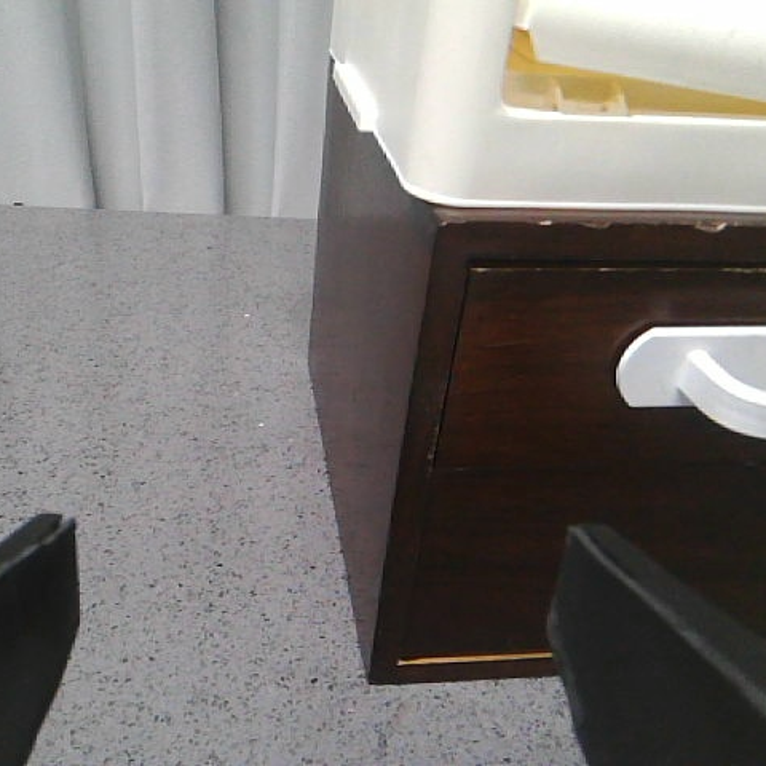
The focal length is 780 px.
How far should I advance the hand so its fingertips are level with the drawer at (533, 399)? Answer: about 5.7 inches
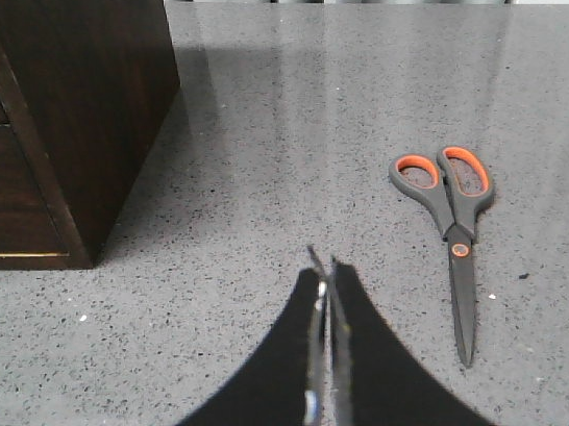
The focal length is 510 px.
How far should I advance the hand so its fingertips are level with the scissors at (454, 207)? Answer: about 9.3 inches
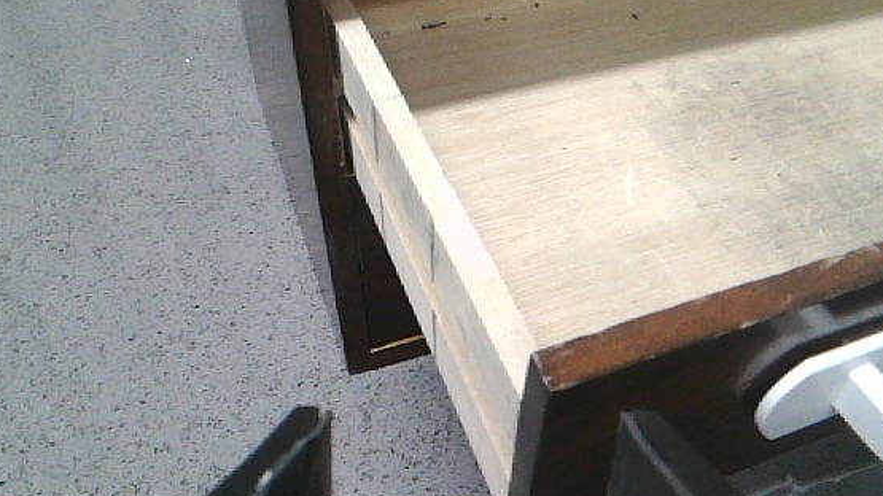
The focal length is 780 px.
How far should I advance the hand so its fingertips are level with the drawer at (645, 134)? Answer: about 8.0 inches
